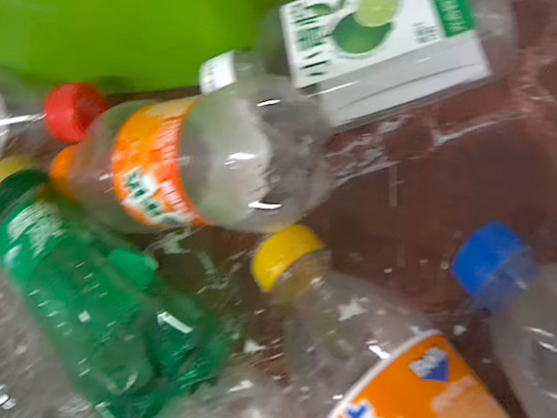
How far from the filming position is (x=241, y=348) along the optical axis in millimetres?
297

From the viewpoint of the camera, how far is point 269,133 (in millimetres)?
248

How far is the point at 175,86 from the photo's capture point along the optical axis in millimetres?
372

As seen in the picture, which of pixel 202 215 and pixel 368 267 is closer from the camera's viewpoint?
pixel 202 215

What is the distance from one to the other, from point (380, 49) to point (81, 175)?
15.4 cm

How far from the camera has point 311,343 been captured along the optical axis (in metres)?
0.232

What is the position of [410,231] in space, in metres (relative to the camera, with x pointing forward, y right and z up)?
(0.283, 0.066, -0.010)

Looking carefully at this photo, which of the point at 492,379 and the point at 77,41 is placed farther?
the point at 77,41

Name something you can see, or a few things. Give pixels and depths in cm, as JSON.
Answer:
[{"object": "green bottle", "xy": [99, 318], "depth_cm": 25.4}, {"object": "lime-picture bottle", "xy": [389, 29], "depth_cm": 27.8}]

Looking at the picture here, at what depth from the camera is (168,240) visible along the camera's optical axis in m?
0.334

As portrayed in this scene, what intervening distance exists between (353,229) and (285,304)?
0.200 ft

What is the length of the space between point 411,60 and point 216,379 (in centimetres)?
15.6

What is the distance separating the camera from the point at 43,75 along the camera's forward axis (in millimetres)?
384

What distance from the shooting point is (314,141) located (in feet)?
0.839

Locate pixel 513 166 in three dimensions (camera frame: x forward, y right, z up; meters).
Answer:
(0.272, 0.117, 0.019)

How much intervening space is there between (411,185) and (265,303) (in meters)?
0.089

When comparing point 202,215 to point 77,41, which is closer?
point 202,215

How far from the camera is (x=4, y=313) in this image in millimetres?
286
